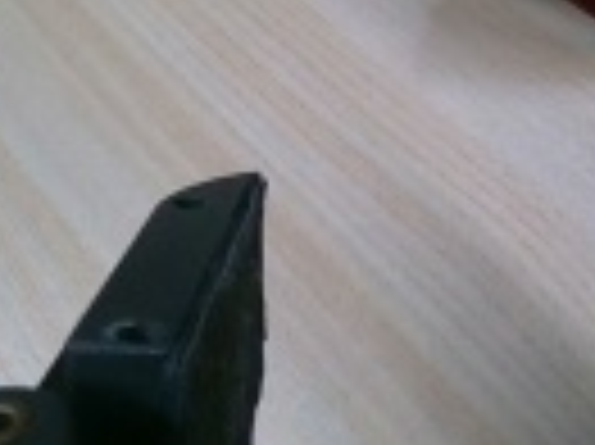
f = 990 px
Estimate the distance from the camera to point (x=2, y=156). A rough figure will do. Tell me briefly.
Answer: That's 188 millimetres.
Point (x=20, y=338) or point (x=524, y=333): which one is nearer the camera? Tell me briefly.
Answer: Looks like point (x=524, y=333).
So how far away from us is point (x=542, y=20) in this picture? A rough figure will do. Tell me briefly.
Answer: Estimated at 163 millimetres.
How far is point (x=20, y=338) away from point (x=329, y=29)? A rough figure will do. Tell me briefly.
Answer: Somewhere around 75 millimetres.
